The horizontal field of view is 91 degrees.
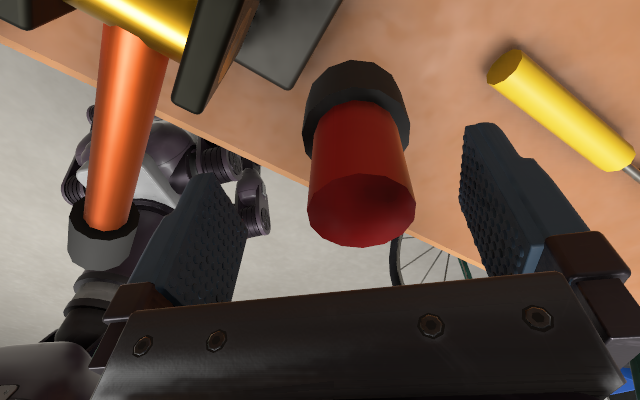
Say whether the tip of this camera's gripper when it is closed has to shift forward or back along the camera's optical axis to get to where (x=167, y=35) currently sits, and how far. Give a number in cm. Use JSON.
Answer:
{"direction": "forward", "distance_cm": 3.2}

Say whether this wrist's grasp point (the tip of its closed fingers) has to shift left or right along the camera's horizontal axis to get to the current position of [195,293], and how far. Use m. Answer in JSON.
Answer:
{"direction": "left", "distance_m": 0.049}

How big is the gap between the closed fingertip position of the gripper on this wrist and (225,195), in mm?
48

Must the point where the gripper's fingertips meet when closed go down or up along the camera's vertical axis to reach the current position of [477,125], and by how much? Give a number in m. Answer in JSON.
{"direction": "up", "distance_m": 0.019}

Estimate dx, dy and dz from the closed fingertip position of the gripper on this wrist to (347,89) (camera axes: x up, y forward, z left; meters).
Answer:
(0.042, 0.005, -0.004)

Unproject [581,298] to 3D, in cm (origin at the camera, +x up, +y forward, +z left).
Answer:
(-2.0, 6.3, -5.2)

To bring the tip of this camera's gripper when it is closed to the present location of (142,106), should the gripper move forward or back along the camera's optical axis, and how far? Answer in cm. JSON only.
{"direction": "forward", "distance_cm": 7.4}

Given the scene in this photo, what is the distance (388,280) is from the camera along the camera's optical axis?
210.3cm

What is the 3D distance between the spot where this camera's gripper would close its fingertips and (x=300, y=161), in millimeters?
233

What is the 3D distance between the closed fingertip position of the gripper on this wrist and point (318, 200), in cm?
2.1

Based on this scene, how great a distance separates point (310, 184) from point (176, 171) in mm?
751

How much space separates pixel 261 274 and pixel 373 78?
208.8 cm

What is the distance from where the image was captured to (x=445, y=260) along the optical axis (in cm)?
192.2

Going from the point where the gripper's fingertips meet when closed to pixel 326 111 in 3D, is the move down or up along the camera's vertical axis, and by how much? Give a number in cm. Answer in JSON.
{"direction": "up", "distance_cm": 3.4}

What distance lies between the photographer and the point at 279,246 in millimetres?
1891

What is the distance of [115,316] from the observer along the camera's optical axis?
0.084m

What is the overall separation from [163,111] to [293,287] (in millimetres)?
2018

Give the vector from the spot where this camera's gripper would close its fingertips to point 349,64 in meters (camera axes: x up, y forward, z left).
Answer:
(0.060, 0.022, -0.006)

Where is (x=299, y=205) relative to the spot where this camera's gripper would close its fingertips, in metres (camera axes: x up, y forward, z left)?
(-0.034, 1.509, 0.114)

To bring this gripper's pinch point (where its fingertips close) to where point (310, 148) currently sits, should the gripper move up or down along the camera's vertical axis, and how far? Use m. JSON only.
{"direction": "up", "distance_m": 0.020}
